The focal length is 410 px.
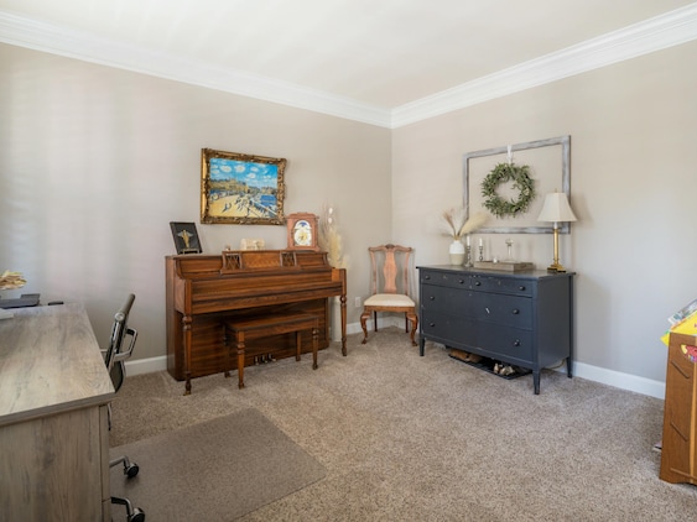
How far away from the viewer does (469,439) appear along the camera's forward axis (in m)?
2.39

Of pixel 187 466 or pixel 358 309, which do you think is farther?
pixel 358 309

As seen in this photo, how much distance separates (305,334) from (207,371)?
104 centimetres

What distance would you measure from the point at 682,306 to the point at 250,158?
367 cm

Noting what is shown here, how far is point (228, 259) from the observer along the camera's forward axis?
3.40 meters

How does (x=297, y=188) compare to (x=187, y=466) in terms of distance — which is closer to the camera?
(x=187, y=466)

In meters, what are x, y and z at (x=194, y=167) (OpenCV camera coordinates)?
(-1.37, -0.83, 3.65)

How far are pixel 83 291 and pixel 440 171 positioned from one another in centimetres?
357

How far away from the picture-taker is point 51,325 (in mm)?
2038

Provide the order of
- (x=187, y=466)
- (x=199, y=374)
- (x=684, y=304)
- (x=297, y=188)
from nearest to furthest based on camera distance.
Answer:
(x=187, y=466) < (x=684, y=304) < (x=199, y=374) < (x=297, y=188)

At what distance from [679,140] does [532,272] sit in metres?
1.33

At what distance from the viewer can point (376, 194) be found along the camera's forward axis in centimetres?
498

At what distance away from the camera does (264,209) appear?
406 centimetres

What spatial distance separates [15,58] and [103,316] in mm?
1960

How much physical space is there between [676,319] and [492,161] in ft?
7.40

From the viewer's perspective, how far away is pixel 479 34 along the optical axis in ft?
10.2

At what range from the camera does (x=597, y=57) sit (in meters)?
3.25

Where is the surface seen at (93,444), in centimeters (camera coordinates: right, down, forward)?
(-71, 51, 114)

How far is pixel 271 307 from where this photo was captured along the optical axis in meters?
3.87

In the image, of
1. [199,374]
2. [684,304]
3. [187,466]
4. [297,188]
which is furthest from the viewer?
[297,188]

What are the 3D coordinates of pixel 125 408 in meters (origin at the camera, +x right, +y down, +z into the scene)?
(-1.51, 1.00, 2.78)

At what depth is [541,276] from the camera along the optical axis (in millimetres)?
3079

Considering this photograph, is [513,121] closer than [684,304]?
No
